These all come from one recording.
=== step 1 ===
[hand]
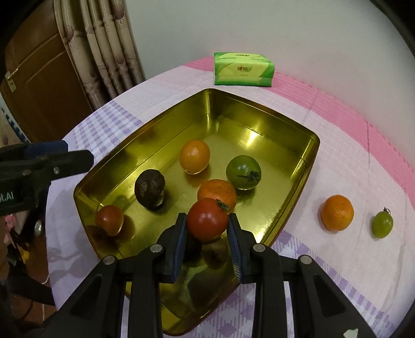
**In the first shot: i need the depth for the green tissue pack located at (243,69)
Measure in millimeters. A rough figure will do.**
about 276 mm

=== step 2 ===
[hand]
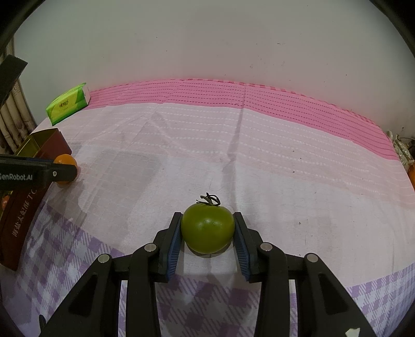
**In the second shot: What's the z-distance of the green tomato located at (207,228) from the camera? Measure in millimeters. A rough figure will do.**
about 94 mm

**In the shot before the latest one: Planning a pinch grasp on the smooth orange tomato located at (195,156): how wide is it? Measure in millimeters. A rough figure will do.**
about 33 mm

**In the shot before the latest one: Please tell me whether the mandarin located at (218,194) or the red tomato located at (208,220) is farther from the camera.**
the mandarin

